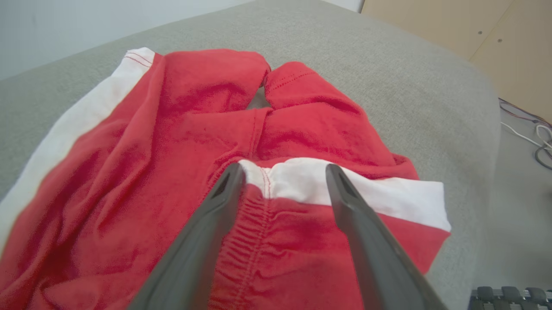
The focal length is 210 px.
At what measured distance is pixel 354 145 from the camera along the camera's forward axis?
147mm

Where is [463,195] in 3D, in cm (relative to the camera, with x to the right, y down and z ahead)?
(16.2, 4.0, 17.6)

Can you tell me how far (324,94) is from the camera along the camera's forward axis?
0.539ft

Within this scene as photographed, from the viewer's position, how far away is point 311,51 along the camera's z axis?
0.305 m

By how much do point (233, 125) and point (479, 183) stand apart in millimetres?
229

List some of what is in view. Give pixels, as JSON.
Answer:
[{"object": "gathered waistband", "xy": [255, 232]}]

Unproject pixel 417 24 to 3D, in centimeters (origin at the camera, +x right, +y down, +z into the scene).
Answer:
(64.6, -56.9, 92.7)

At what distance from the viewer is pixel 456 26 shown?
81.8 centimetres

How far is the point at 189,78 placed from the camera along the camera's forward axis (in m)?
0.162

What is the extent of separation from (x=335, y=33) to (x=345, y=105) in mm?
273

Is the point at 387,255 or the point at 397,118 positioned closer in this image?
the point at 387,255

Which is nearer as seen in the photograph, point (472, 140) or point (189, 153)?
point (189, 153)

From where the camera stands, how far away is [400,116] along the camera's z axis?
0.227 meters

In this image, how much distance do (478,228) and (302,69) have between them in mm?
196

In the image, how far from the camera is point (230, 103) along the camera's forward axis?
0.168 metres

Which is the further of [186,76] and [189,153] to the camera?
[186,76]

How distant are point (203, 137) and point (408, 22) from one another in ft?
3.946

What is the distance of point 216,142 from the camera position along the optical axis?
0.459ft
